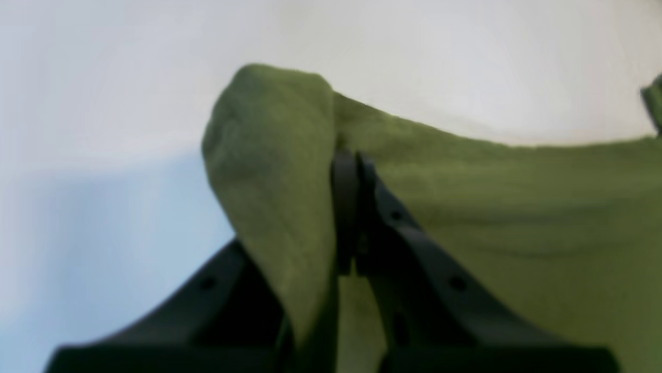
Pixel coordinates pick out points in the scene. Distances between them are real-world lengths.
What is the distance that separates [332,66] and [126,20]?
0.126 m

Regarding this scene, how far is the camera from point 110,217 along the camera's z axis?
13.9cm

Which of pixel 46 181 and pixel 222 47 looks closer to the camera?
pixel 46 181

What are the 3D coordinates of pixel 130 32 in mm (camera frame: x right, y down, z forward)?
(-119, -91, 174)

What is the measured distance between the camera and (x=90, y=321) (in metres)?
0.124

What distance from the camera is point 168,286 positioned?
0.439 feet

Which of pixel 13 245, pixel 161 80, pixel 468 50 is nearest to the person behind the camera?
pixel 13 245

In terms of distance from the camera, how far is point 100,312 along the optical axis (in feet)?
0.413

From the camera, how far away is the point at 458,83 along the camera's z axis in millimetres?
207

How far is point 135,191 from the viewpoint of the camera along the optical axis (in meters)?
0.145

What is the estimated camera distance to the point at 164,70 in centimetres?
16.9

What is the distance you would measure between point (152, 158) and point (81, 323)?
0.259ft

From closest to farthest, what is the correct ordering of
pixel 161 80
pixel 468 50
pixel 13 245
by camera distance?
1. pixel 13 245
2. pixel 161 80
3. pixel 468 50

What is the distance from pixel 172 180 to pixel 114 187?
0.026 metres

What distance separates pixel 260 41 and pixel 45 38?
0.389ft

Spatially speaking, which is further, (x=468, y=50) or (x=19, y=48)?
(x=468, y=50)

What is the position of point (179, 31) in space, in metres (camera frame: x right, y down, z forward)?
(-0.092, -0.095, 0.180)

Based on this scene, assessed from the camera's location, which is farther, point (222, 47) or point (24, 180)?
point (222, 47)

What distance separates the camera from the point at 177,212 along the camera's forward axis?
5.72 inches

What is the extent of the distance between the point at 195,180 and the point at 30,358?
0.313 ft

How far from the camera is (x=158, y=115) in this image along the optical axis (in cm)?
16.0

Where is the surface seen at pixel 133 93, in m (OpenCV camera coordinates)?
(-0.108, -0.051, 0.162)

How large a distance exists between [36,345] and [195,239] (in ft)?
0.235
